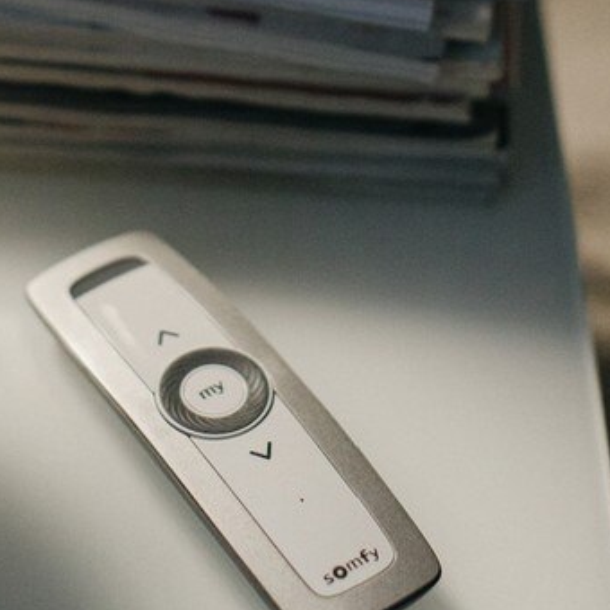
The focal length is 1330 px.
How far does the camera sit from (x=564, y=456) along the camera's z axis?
48cm

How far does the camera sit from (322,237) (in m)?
0.55

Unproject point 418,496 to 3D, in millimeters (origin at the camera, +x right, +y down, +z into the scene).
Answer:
(39, 66, 465)

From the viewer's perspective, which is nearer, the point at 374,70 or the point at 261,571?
the point at 261,571

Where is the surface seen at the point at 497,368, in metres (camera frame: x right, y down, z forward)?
(0.07, 0.02, 0.50)

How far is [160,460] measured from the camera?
0.44m

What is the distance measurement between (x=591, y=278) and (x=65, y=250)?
1.82 feet

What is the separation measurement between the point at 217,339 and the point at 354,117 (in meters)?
0.13

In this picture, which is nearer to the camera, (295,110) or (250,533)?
(250,533)

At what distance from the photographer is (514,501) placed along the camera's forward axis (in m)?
0.47

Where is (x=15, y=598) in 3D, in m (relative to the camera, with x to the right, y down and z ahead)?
(-0.09, 0.09, 0.43)

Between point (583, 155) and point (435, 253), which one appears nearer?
point (435, 253)

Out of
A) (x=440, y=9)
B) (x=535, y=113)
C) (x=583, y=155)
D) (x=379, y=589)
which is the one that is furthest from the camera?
(x=583, y=155)

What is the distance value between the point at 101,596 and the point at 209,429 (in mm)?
64

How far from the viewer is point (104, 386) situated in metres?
0.46

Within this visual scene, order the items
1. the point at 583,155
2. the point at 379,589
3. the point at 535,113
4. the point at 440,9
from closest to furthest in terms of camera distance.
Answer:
the point at 379,589, the point at 440,9, the point at 535,113, the point at 583,155

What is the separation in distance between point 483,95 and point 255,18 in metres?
0.10

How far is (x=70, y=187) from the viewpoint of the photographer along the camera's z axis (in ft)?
1.81

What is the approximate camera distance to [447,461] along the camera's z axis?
48cm

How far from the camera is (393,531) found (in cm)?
43

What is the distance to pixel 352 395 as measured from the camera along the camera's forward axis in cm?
49

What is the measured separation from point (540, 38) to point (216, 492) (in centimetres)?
31

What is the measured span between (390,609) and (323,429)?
68mm
